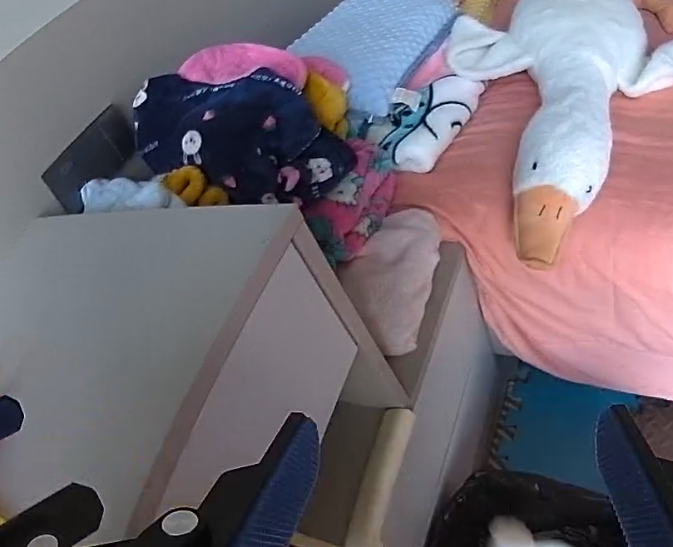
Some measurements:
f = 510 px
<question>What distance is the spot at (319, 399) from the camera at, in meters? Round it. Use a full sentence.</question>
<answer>The distance between the lens and the spot at (319, 399) is 0.44 m.</answer>
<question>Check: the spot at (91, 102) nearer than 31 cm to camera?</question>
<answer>nope</answer>
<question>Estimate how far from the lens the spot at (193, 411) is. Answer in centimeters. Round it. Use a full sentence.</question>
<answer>In camera coordinates, the spot at (193, 411) has a depth of 31 cm.</answer>
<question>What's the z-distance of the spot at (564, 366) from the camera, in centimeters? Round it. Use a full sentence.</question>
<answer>The spot at (564, 366) lies at roughly 83 cm from the camera.</answer>
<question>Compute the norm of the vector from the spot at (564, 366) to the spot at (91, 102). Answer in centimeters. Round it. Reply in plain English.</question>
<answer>Straight-line distance, the spot at (564, 366) to the spot at (91, 102): 92 cm.</answer>
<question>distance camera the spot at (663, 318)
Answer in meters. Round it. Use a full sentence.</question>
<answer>In camera coordinates, the spot at (663, 318) has a depth of 0.65 m.</answer>
